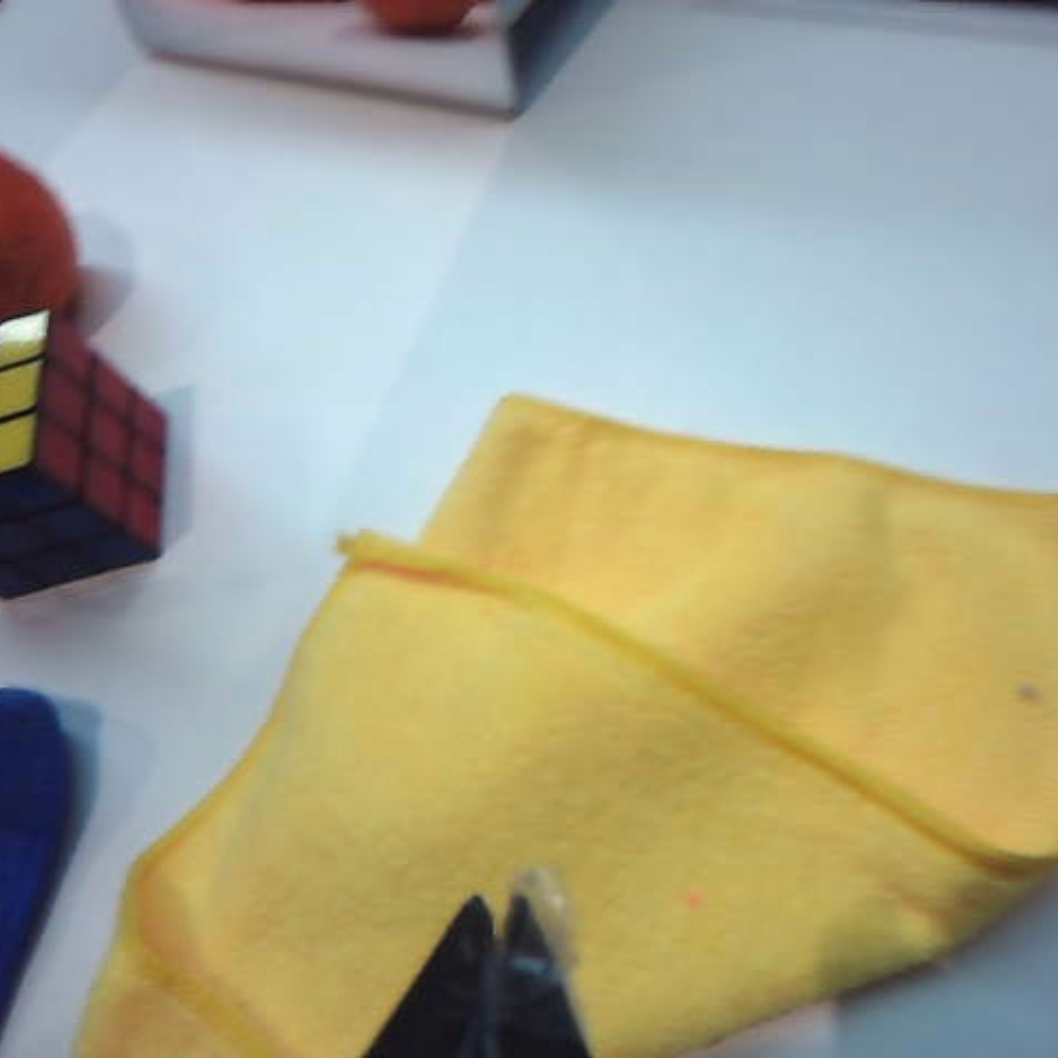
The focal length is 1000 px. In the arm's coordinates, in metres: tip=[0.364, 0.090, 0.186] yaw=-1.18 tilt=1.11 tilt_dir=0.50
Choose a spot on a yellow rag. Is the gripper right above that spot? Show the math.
Yellow rag: at (783, 695)
Where the gripper would land: (698, 1038)
Offset right in the image ≈ 0.022 m
Offset up in the image ≈ 0.072 m
Image right, in the arm's axes = (cos(yaw), sin(yaw)) = (cos(-1.18), sin(-1.18)) = (0.381, -0.925)
Image up, in the arm's axes = (-sin(yaw), cos(yaw)) = (0.925, 0.381)
Move = offset right * image right + offset up * image up = 0.022 * (0.381, -0.925) + 0.072 * (0.925, 0.381) = (0.075, 0.007) m
Target = tip + move = (0.364, 0.090) + (0.075, 0.007) = (0.439, 0.097) m
Distance to move = sqrt(0.075^2 + 0.007^2) = 0.075 m
Lined up (within 0.02 m)? 0.075 >= 0.02, so no
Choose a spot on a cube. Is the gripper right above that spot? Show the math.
Cube: at (23, 452)
Where the gripper would land: (698, 1038)
Offset right in the image ≈ -0.170 m
Offset up in the image ≈ 0.134 m
Image right, in the arm's axes = (cos(yaw), sin(yaw)) = (cos(-1.18), sin(-1.18)) = (0.381, -0.925)
Image up, in the arm's axes = (-sin(yaw), cos(yaw)) = (0.925, 0.381)
Move = offset right * image right + offset up * image up = -0.170 * (0.381, -0.925) + 0.134 * (0.925, 0.381) = (0.059, 0.208) m
Target = tip + move = (0.364, 0.090) + (0.059, 0.208) = (0.423, 0.298) m
Distance to move = sqrt(0.059^2 + 0.208^2) = 0.216 m
Lined up (within 0.02 m)? 0.216 >= 0.02, so no
